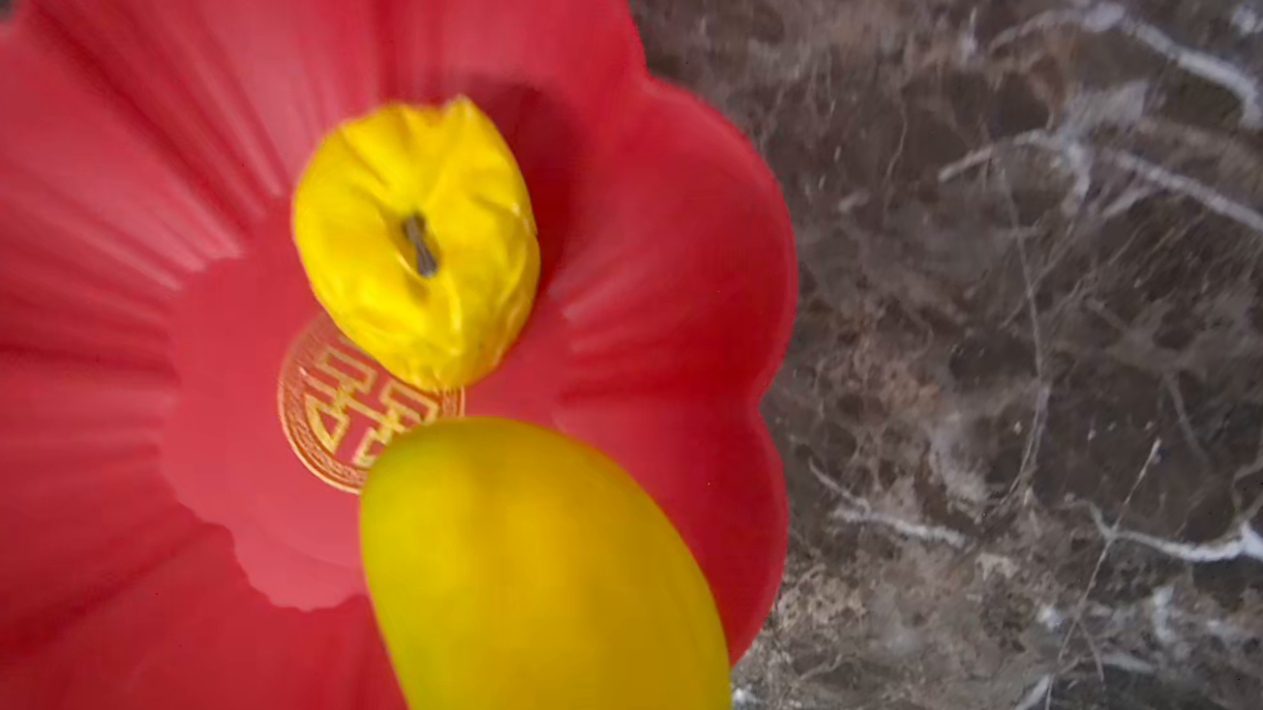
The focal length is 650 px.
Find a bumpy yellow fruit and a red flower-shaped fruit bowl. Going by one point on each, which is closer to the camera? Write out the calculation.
Bumpy yellow fruit: pixel (413, 208), depth ~ 16.0 cm
Red flower-shaped fruit bowl: pixel (97, 429), depth ~ 20.1 cm
Compare the depths: 16.0 < 20.1
Closer to the camera: bumpy yellow fruit
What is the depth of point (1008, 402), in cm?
23.1
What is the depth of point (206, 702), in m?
0.192
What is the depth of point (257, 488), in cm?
21.1
